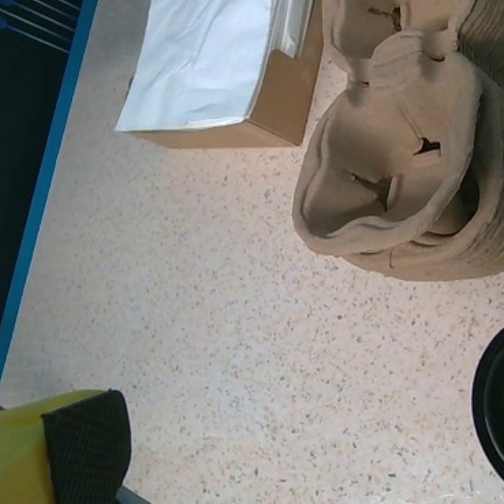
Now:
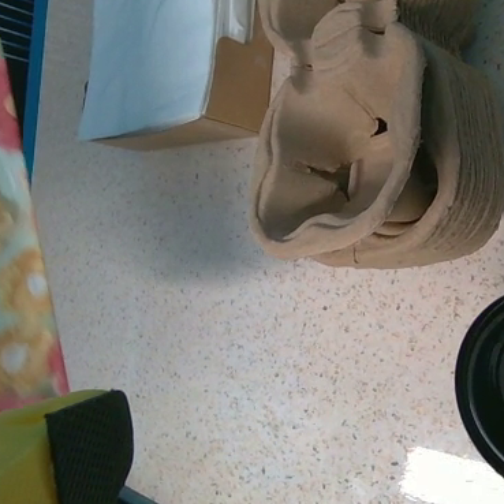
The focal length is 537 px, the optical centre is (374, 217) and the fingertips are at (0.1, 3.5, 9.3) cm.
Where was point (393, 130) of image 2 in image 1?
[446, 146]
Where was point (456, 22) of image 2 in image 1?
out of view
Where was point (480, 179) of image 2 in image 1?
out of view
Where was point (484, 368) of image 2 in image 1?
[500, 381]
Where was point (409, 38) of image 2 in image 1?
[468, 67]
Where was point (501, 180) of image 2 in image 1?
out of view
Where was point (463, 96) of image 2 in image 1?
out of view
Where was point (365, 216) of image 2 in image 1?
[412, 220]
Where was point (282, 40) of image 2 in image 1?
[341, 56]
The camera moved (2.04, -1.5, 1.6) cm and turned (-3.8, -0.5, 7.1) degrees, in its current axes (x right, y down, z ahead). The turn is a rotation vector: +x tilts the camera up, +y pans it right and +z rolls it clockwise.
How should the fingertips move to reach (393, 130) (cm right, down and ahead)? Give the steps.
Match in image 1: (446, 146)
Lens distortion: small
Corrected for the turn = (446, 146) rotated by (3.8, 0.5, -7.1) degrees = (440, 101)
Disparity in x = 440 - 393 = 47 px
Pixels from centre = 440 - 374 = 66 px
Depth = (focal length · move right - pixels from centre · move ahead) / disparity = (537 · 2.04 - 66 · 1.6) / 47 = (1095.48 - 105.6) / 47 = 989.88 / 47 = 21.1 cm
Right of the camera = (x - centre x) · depth / focal length = (393 - 374) · 21.1 / 537 = 0.7 cm
Down from the camera = (y - centre y) · depth / focal length = (130 - 217) · 21.1 / 537 = -3.4 cm
Offset = (right, down, depth) - fingertips = (0.7, -3.4, 21.1) - (0.1, 3.5, 9.3) = (0.6, -6.9, 11.8) cm
If I closed now, would that point be between the fingertips? no
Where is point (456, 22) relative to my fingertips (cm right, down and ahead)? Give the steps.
Match in image 1: out of view, so can't triangulate
Depth by eye ≈ 27.1 cm
Right of the camera = (x - centre x) · depth / focal length = (456 - 374) · 27.1 / 537 = 4.1 cm
Down from the camera = (y - centre y) · depth / focal length = (22 - 217) · 27.1 / 537 = -9.8 cm
Offset = (right, down, depth) - fingertips = (4.1, -9.8, 27.1) - (0.1, 3.5, 9.3) = (4.0, -13.3, 17.8) cm
If I closed now, would that point be between the fingertips? no
